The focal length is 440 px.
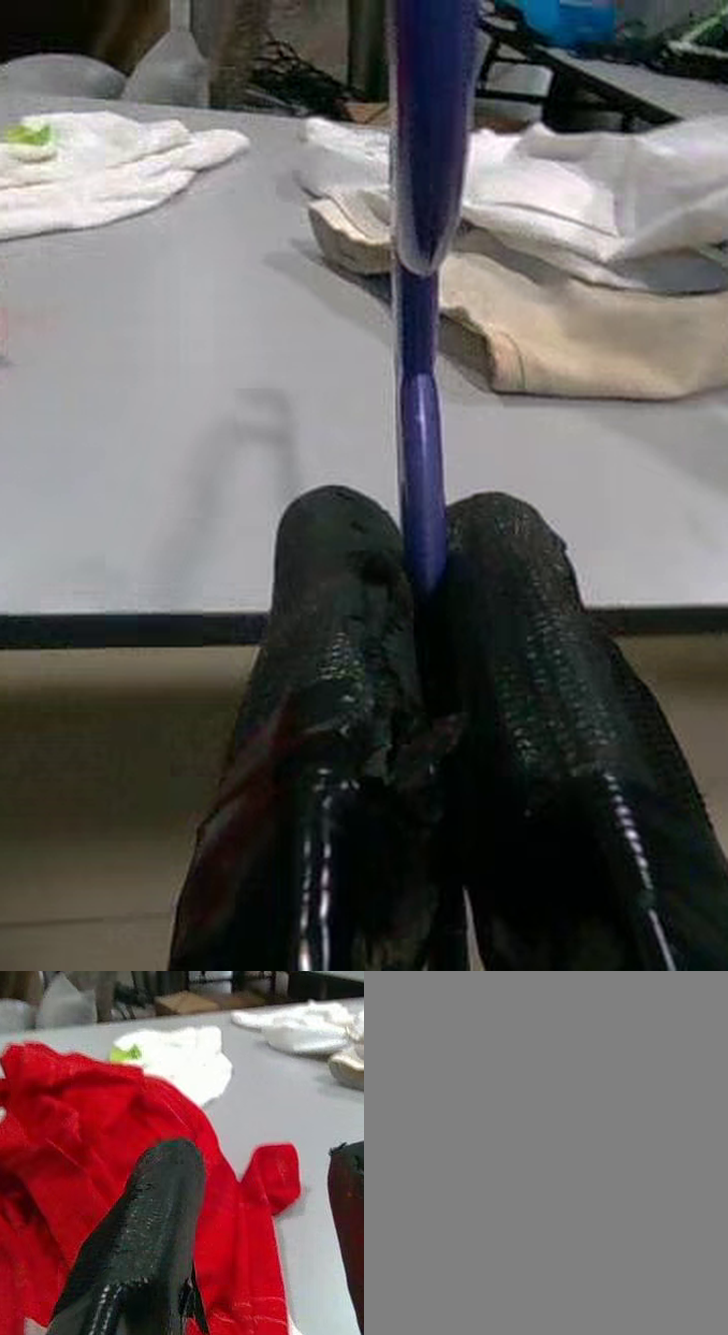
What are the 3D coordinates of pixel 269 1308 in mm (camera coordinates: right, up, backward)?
(43, -77, -216)

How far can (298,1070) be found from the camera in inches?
21.28

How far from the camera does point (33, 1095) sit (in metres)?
0.312

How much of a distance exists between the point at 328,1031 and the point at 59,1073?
1.292 ft

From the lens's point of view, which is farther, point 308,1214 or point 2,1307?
point 308,1214

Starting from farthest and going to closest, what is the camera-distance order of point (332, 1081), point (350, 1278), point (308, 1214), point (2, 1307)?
point (332, 1081) > point (308, 1214) > point (2, 1307) > point (350, 1278)

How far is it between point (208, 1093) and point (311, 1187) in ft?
0.628

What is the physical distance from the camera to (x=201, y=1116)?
1.139 ft

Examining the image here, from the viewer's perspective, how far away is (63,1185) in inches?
9.59

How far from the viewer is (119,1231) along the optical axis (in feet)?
0.223

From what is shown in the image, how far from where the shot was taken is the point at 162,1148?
9.2 centimetres

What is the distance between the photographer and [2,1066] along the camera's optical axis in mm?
346

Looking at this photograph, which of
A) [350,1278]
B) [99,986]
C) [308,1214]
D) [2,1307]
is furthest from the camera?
[99,986]

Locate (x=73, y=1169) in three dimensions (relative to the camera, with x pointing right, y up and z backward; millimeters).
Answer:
(-58, -8, -246)

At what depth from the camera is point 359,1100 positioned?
458 millimetres

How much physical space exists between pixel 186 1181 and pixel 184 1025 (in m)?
0.684

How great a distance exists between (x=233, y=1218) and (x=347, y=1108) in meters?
0.244

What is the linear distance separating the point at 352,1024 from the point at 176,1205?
56.2cm

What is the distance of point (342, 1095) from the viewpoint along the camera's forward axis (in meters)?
0.471

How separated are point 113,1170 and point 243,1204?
0.085 meters

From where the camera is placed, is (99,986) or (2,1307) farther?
(99,986)

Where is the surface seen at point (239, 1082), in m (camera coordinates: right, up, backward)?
(0.067, 0.083, -0.510)

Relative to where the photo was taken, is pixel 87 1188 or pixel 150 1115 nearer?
pixel 87 1188
